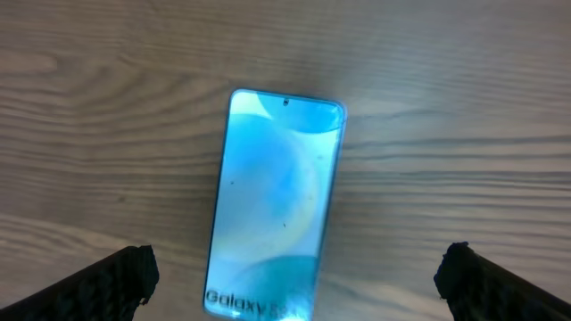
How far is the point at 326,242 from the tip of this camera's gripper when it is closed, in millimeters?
106

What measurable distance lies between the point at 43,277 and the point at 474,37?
0.35 metres

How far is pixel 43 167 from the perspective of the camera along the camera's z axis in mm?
215

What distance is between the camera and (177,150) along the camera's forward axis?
20.2cm

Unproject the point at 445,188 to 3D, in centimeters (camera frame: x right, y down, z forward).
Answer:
(10.1, 1.7, 18.3)

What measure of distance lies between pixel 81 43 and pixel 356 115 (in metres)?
0.20

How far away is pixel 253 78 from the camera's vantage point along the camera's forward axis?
192mm

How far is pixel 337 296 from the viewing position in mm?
198

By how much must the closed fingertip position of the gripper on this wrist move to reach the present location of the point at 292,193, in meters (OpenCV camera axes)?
(0.004, -0.014, 0.084)

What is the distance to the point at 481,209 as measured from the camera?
0.18 metres

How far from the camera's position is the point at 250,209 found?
0.598ft

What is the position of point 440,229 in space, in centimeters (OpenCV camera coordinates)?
(9.9, 4.4, 18.6)

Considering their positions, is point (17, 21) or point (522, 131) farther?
point (17, 21)

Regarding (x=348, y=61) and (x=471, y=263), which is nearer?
(x=471, y=263)

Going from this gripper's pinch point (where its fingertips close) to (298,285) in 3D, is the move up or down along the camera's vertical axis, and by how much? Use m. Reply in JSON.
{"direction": "down", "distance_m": 0.046}

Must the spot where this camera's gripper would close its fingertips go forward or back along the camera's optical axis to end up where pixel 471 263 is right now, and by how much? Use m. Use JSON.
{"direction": "back", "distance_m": 0.017}

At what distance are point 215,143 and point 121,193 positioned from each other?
8.1cm

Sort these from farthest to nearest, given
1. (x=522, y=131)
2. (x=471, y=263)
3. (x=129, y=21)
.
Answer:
(x=129, y=21), (x=522, y=131), (x=471, y=263)

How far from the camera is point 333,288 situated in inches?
7.78

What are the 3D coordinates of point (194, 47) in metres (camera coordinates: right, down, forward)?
(-0.062, -0.077, 0.194)

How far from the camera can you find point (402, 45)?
179 mm

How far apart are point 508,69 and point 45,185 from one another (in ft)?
1.07

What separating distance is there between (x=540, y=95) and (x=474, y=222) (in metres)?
0.09

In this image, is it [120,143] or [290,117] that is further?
[120,143]

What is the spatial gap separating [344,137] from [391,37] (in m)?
0.07

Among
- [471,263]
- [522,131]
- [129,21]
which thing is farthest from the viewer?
[129,21]

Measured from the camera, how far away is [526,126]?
175 mm
